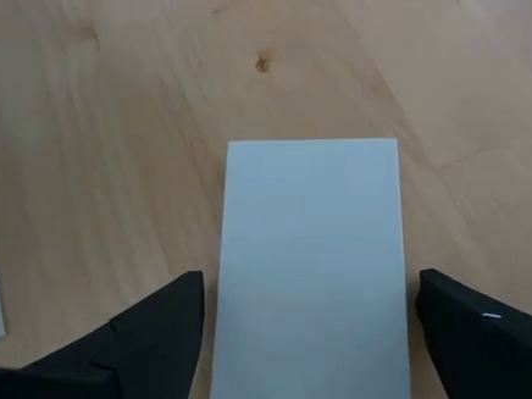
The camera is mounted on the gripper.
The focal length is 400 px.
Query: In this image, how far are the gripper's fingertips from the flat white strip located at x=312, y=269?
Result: 0.010 m.
